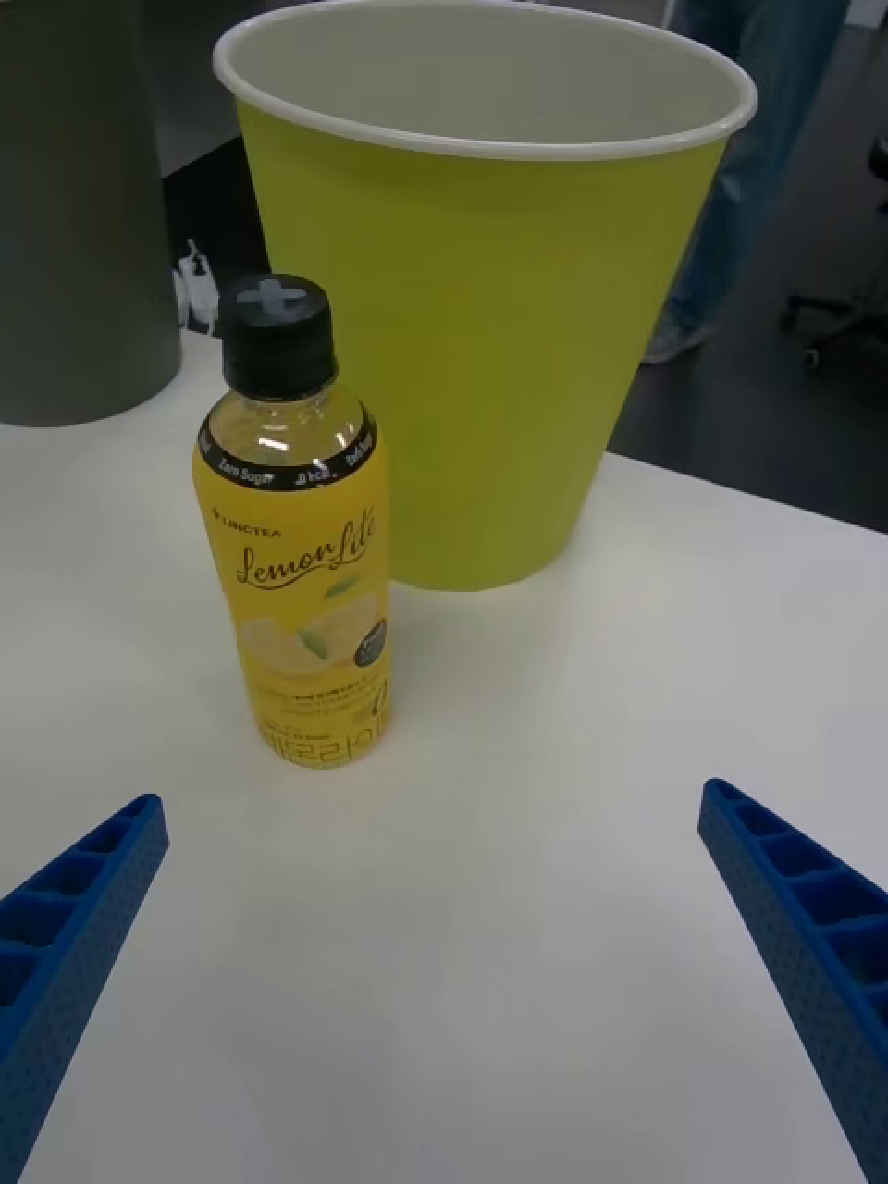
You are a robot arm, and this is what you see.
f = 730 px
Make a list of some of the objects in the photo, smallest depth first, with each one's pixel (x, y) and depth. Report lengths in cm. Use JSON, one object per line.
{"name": "yellow lemon drink bottle", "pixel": [289, 465], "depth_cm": 20.6}
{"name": "dark gray bin", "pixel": [89, 320], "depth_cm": 43.7}
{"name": "white power adapter", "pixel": [195, 271], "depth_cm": 207.9}

